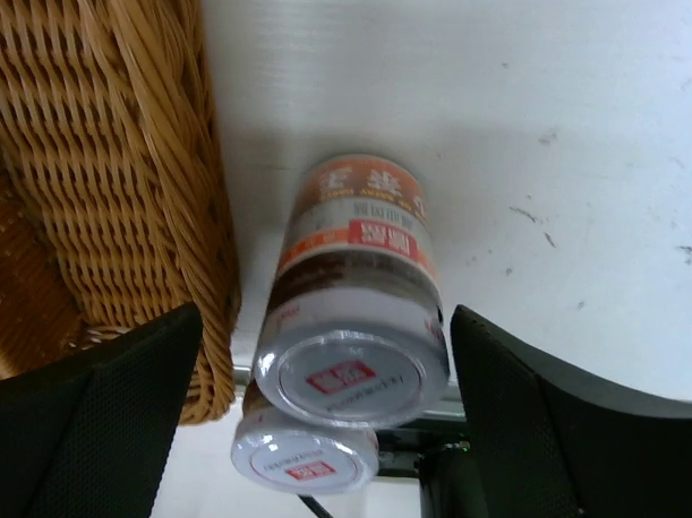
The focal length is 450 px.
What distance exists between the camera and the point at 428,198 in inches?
7.98

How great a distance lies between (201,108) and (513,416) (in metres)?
0.143

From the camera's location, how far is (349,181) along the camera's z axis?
0.168 meters

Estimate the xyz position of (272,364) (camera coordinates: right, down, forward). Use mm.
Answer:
(-22, 31, 130)

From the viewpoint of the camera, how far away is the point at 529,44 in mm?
158

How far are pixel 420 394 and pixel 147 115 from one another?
11.2cm

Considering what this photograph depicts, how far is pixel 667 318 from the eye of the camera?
0.247 meters

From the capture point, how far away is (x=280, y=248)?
0.227 meters

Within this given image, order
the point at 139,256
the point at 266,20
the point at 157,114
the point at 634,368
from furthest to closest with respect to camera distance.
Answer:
the point at 634,368 > the point at 139,256 > the point at 266,20 > the point at 157,114

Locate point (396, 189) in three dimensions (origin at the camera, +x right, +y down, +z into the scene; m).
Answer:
(0.019, -0.027, 0.170)

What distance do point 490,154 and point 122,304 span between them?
0.210 metres

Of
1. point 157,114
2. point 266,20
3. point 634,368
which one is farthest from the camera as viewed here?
point 634,368

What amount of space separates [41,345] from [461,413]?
277 millimetres

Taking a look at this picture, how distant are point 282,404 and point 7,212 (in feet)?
0.506

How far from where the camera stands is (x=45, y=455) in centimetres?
7.1

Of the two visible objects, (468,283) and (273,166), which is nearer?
(273,166)

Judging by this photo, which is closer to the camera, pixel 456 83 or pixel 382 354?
pixel 382 354

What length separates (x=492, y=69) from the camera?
164mm

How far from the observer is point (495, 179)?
0.194 m

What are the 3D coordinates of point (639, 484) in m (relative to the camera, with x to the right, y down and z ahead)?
(0.039, 0.030, 0.057)

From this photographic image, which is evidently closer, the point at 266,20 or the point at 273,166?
the point at 266,20

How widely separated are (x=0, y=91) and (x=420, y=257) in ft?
0.567

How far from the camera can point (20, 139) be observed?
182 millimetres
